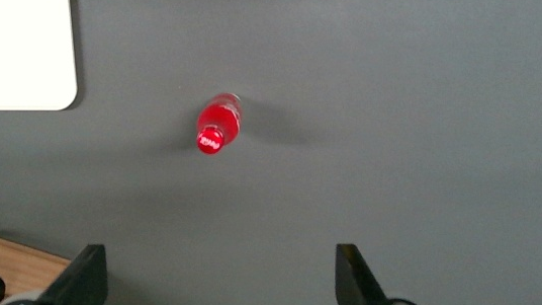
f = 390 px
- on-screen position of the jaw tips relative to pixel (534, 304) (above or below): above
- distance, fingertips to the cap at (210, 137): 25.3 cm
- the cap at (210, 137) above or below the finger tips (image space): above
